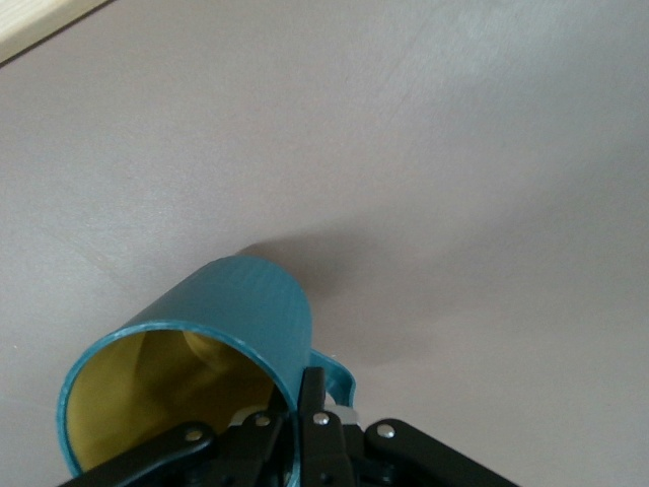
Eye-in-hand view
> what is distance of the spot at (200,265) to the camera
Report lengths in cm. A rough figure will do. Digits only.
24
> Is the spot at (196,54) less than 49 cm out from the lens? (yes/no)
Yes.
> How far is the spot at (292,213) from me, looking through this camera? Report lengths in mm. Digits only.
227
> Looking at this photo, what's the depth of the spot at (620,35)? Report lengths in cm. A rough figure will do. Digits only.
20
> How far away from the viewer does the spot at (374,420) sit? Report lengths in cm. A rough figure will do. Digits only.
25
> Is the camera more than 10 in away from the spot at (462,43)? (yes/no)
No.
